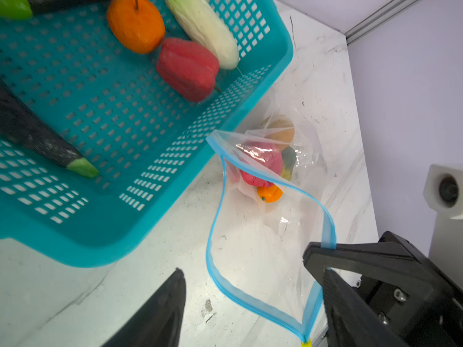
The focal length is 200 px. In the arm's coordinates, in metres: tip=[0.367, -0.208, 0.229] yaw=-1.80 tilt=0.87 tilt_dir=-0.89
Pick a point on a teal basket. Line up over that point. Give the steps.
Teal basket: pixel (95, 89)
Where the gripper would land: (162, 236)
Offset right in the picture ≈ -0.088 m
Offset up in the picture ≈ 0.163 m
Picture right, in the arm's axes = (cos(yaw), sin(yaw)) = (cos(-1.80), sin(-1.80)) = (-0.227, -0.974)
Picture up, in the arm's axes = (-sin(yaw), cos(yaw)) = (0.974, -0.227)
Move = offset right × picture right + offset up × picture up = -0.088 × (-0.227, -0.974) + 0.163 × (0.974, -0.227) = (0.179, 0.049) m
Goal = tip + move = (0.367, -0.208) + (0.179, 0.049) = (0.546, -0.159) m
Distance to move = √(0.179² + 0.049²) = 0.186 m
Lined up before moving (within 0.02 m)? 0.186 ≥ 0.02, so no
